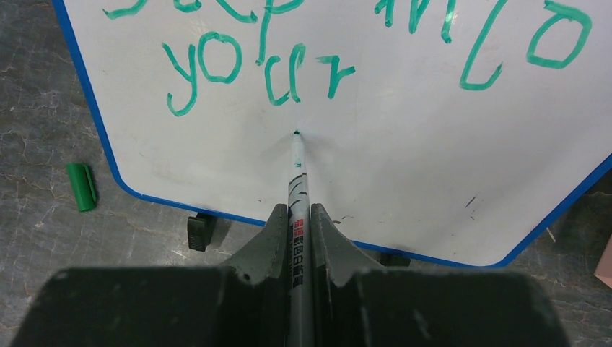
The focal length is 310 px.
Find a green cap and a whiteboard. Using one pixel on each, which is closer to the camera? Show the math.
Green cap: pixel (81, 182), depth ≈ 25.6 cm
Whiteboard: pixel (451, 118), depth ≈ 15.5 cm
Comparison: 15.5 < 25.6
Closer: whiteboard
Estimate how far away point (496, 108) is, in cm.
14.7
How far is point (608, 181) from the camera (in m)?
0.27
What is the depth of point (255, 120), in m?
0.17
